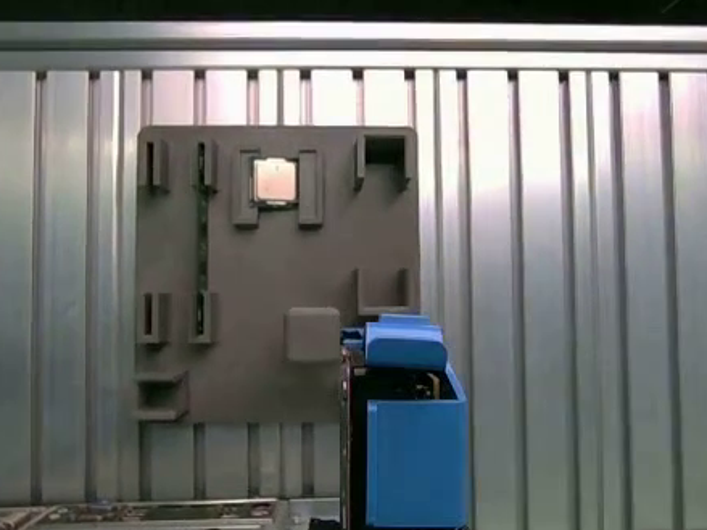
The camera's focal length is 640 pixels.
how far away is the grey fixture plate @ [274, 271] from the camera in this shot 46.6 cm
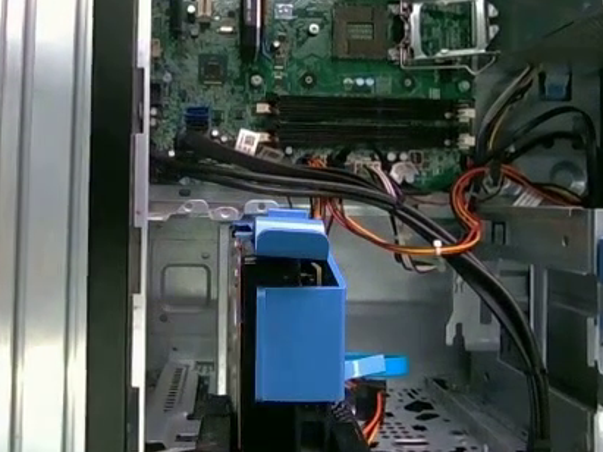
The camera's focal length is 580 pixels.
how far away is point [69, 187] from the camera in this shot 42.3 cm
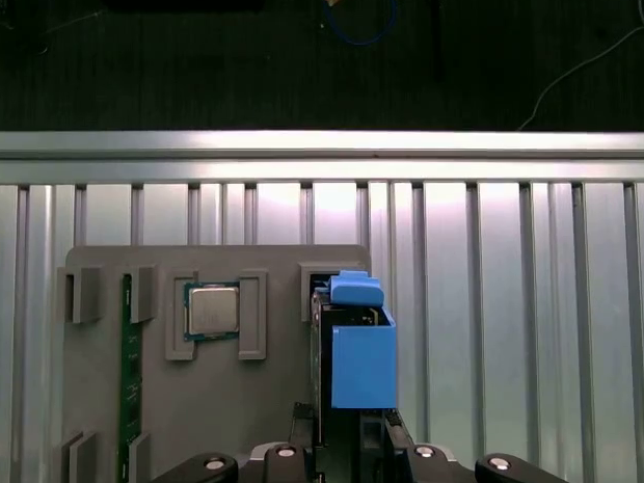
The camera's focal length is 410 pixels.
how far away is the processor chip @ [213, 310] from the camera in this shot 26.7 cm
